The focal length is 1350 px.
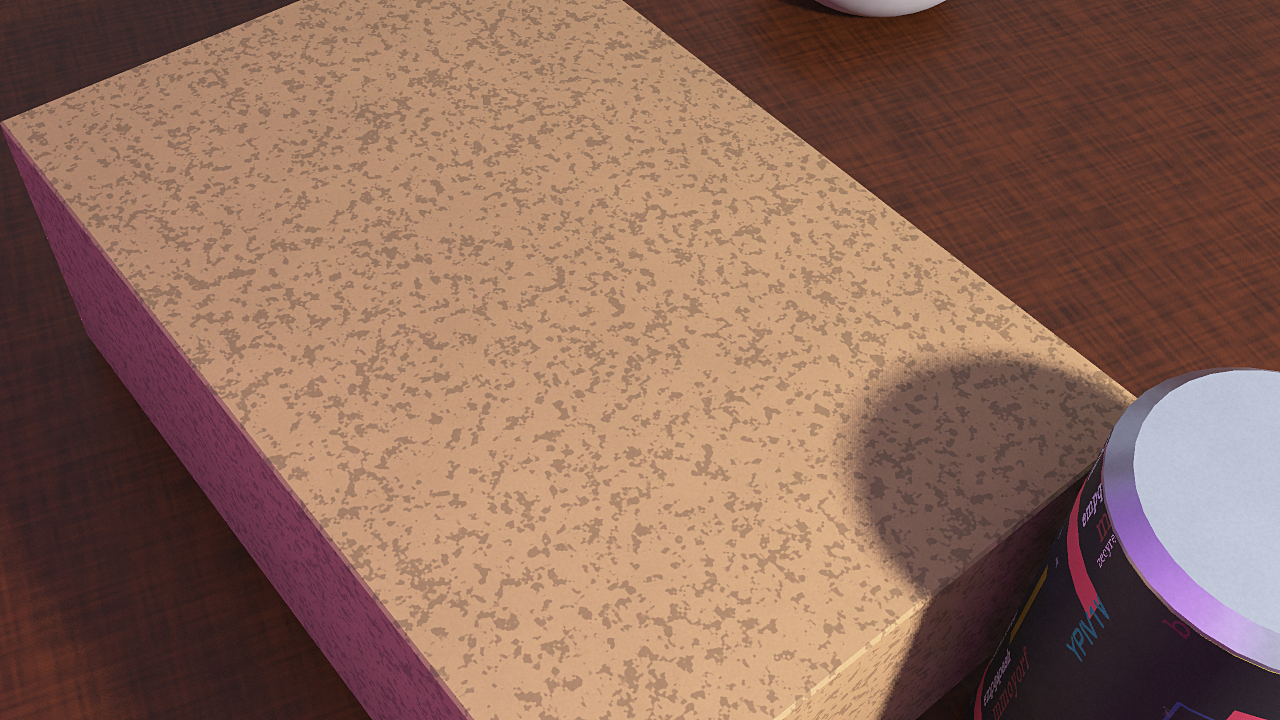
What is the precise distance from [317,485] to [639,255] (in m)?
0.09

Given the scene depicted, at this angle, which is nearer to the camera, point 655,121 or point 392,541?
point 392,541

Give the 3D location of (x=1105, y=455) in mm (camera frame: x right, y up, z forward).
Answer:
(84, -17, 245)

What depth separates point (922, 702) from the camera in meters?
0.33

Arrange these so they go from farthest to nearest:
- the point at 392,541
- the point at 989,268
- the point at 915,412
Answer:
1. the point at 989,268
2. the point at 915,412
3. the point at 392,541

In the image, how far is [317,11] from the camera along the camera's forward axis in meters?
0.37

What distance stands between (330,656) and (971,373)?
0.17 metres

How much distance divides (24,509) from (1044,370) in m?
0.27

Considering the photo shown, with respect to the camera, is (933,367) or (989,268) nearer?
(933,367)

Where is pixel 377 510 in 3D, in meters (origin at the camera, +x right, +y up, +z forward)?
(-0.053, -0.030, 0.271)

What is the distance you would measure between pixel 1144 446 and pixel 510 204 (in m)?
0.16

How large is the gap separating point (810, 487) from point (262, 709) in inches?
5.92

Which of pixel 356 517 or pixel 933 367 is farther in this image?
pixel 933 367

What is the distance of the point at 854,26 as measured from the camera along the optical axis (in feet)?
1.70

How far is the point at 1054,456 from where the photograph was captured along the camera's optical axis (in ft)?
0.94

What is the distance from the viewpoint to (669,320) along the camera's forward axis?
307 millimetres

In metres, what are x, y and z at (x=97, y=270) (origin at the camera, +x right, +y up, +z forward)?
(-0.132, 0.022, 0.330)

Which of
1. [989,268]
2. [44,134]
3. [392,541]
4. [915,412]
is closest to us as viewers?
[392,541]

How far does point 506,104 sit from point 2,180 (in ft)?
0.65

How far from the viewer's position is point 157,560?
357 mm

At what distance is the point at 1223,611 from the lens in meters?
0.22

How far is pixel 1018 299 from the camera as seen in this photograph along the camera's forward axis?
430 mm

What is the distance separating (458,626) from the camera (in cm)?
25.5
